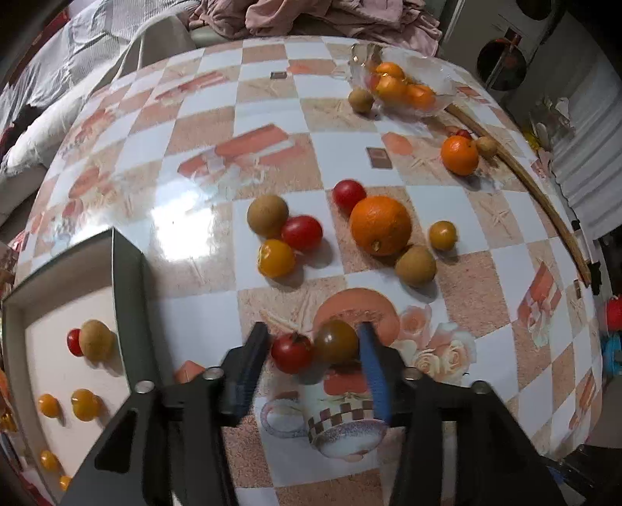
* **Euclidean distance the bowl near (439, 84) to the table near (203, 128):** 27.7 cm.
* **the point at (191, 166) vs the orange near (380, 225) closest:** The orange near (380, 225).
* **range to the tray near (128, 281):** 11.2 cm.
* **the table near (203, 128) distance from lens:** 18.3 cm.
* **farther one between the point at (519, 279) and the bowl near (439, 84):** The bowl near (439, 84).
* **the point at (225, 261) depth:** 14.3 cm.
